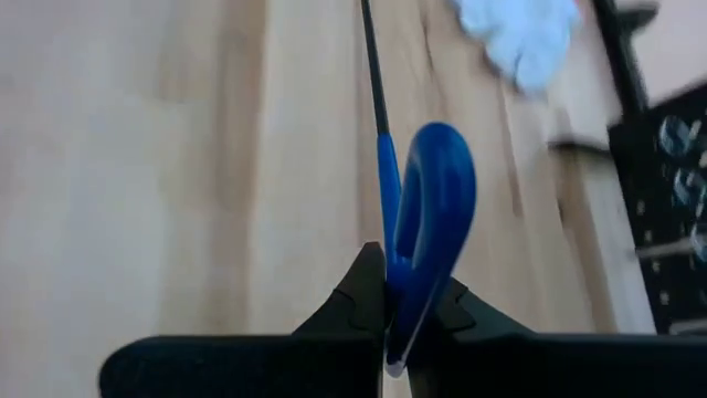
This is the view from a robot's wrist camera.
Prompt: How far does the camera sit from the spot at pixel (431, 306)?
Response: The depth is 6.3 cm.

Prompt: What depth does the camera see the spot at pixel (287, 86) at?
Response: The spot at pixel (287, 86) sits about 24.9 cm away.

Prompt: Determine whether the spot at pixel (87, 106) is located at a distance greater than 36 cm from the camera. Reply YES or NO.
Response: NO

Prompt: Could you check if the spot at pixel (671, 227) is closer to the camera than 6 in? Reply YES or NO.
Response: NO

